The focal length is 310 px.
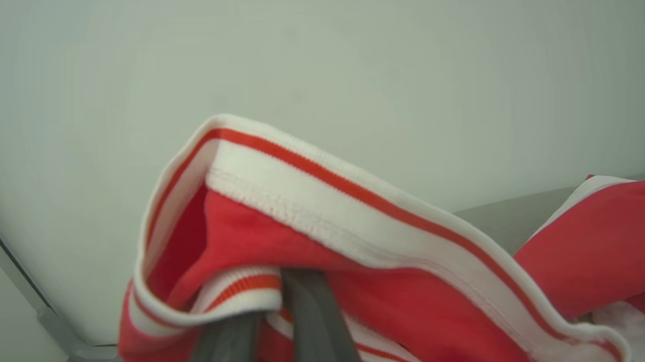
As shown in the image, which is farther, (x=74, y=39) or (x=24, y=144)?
(x=24, y=144)

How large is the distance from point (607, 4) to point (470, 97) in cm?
17.5

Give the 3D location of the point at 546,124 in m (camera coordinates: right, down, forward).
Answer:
(0.309, -0.078, 0.471)

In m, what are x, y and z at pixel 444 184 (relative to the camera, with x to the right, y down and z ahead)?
(0.191, 0.006, 0.519)

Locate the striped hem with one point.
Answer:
(238, 289)

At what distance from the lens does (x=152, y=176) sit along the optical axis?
566mm

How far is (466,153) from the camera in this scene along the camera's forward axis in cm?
49.7

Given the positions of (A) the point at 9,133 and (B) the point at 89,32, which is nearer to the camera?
(B) the point at 89,32

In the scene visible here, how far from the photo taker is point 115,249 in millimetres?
646

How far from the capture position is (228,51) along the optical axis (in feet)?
1.55

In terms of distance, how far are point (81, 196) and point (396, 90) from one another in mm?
638

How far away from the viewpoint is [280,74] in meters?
0.48

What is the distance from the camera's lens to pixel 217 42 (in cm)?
46.8

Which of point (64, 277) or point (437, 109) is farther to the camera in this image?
point (64, 277)

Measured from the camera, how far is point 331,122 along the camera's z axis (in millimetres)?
499

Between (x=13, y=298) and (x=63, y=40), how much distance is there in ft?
1.98

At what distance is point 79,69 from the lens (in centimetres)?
49.5

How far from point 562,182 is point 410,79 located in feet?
0.92
